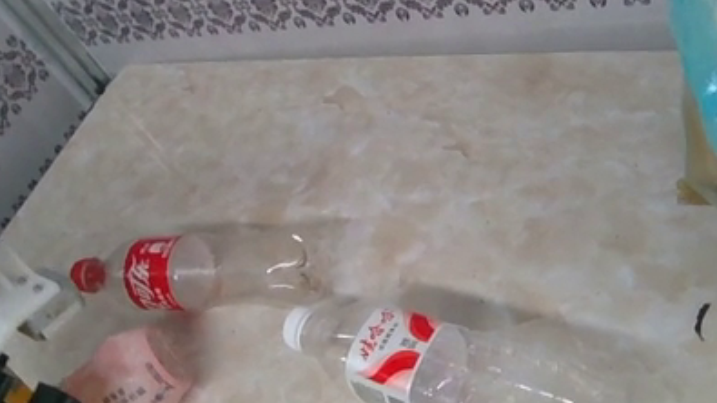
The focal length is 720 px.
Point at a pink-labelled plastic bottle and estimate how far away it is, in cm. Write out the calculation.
Position in the image: (198, 269)
Opposite edges: (193, 232), (197, 310)
Apparent span = √((197 − 193)² + (310 − 232)²) = 78 px
Physical span ≈ 6.4 cm
Distance = focal length × physical span / apparent span = 720 × 6.4 / 78 = 59.1 cm
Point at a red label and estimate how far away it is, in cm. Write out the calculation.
Position in the image: (146, 264)
Opposite edges: (149, 240), (154, 307)
Apparent span = √((154 − 149)² + (307 − 240)²) = 67 px
Physical span ≈ 5.4 cm
Distance = focal length × physical span / apparent span = 720 × 5.4 / 67 = 58.0 cm
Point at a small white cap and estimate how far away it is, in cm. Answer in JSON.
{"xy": [294, 324], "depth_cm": 49.3}
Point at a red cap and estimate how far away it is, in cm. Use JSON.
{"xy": [89, 275], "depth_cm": 62.2}
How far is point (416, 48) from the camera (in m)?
0.70
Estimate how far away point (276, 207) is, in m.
0.64
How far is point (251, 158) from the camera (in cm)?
69.8
